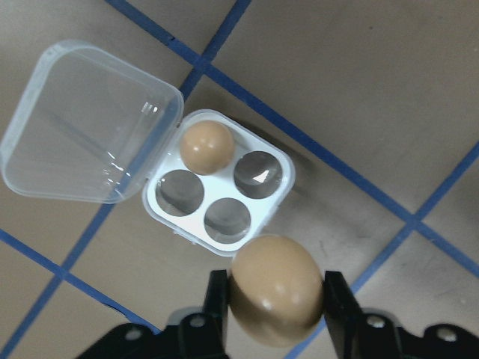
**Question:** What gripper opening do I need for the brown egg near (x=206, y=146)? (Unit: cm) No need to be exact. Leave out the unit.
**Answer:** 4

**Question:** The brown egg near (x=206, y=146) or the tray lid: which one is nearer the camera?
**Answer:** brown egg

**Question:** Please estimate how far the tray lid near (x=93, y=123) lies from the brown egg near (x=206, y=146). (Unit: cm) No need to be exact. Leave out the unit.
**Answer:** 12

